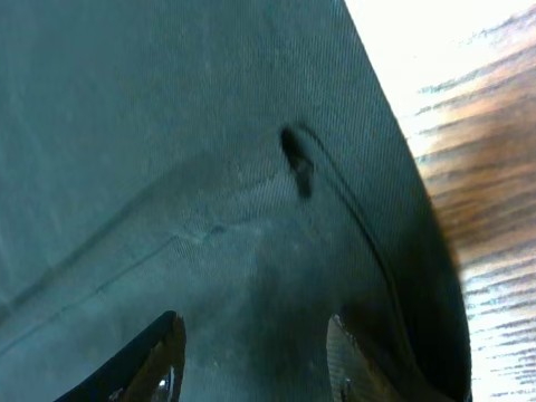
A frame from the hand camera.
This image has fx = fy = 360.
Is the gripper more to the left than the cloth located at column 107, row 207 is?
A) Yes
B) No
B) No

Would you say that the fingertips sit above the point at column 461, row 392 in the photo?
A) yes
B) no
A) yes

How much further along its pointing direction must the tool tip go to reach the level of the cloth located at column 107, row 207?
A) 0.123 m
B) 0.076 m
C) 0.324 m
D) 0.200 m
B) 0.076 m

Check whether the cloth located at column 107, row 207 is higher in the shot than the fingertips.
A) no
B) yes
B) yes

